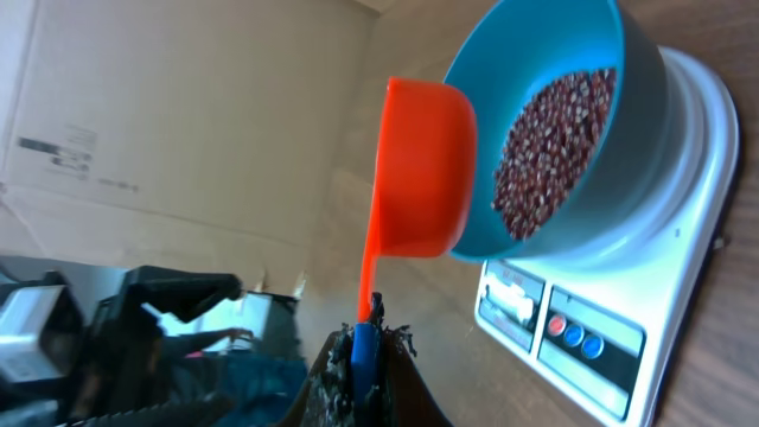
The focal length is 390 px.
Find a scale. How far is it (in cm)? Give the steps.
Pixel: (581, 307)
Edge pixels: (542, 375), (738, 133)
Size in pixels = sqrt((738 - 542)^2 + (375 - 133)^2) = 311 px
Real size ≈ 18.0 cm
Depth = focal length * real size / size in pixels = 390 * 18.0 / 311 = 22.6 cm
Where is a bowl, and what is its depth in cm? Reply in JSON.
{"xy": [539, 40], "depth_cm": 25.7}
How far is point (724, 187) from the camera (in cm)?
19.0
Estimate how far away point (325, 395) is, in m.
0.062
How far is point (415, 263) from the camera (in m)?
0.493
